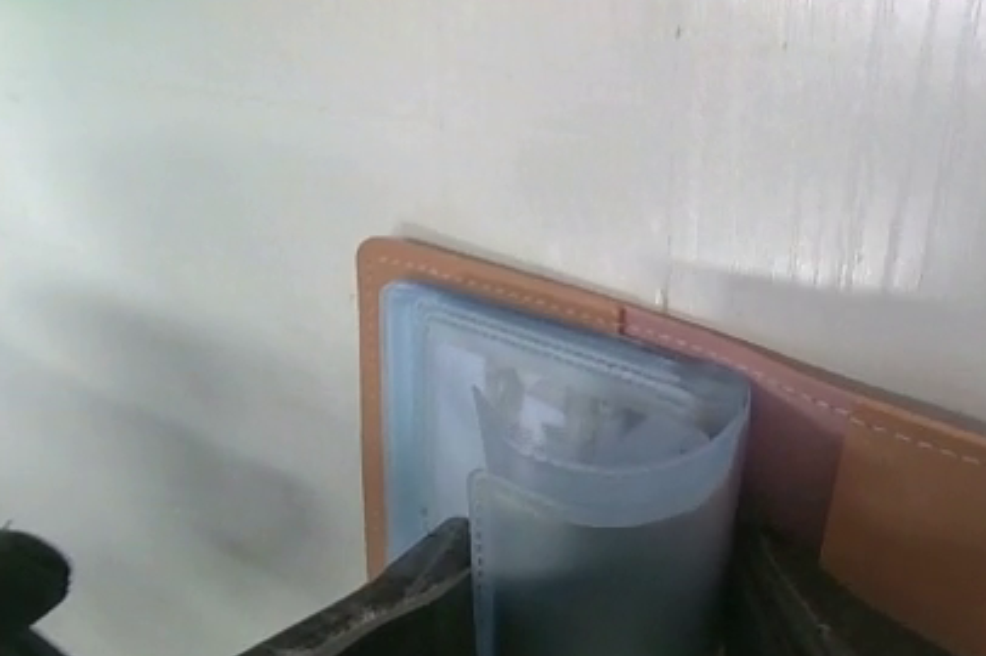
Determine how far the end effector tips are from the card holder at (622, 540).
approx 3.5 cm

